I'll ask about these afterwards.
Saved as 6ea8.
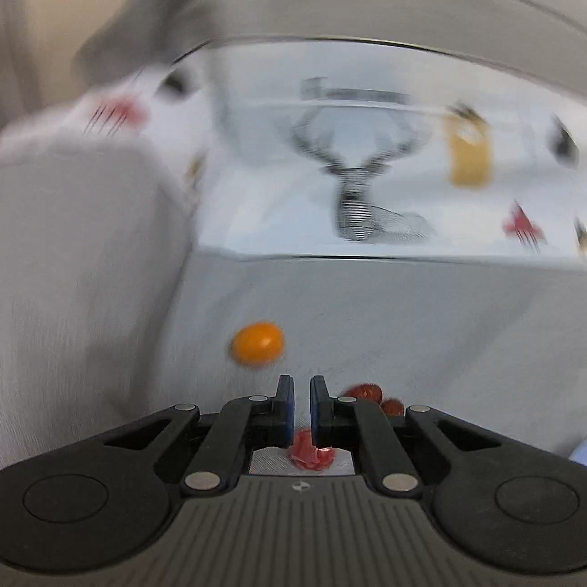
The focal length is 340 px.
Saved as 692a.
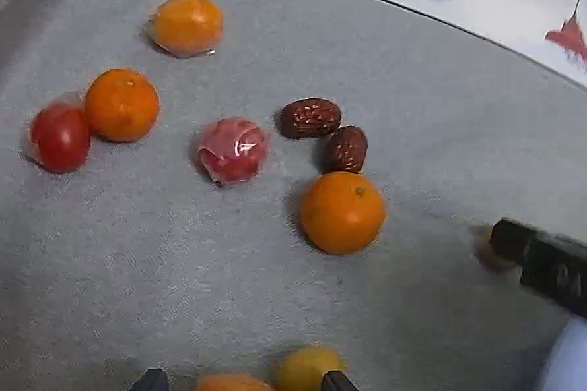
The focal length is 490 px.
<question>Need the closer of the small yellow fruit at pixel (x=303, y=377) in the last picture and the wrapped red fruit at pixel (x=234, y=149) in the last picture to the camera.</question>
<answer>The small yellow fruit.</answer>
